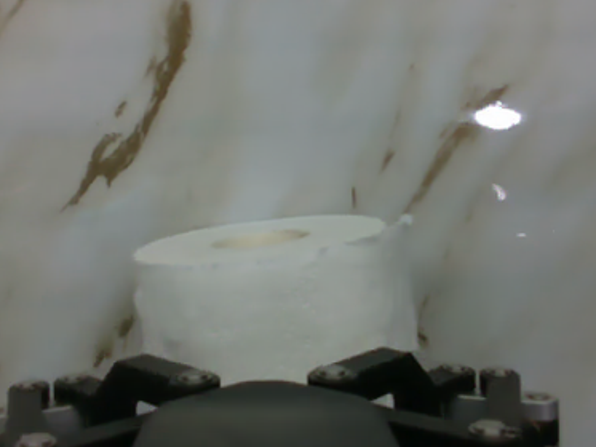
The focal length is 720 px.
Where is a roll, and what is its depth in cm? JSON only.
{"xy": [269, 297], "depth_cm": 24.5}
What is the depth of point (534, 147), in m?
0.35
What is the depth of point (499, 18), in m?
0.35
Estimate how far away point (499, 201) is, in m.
0.35
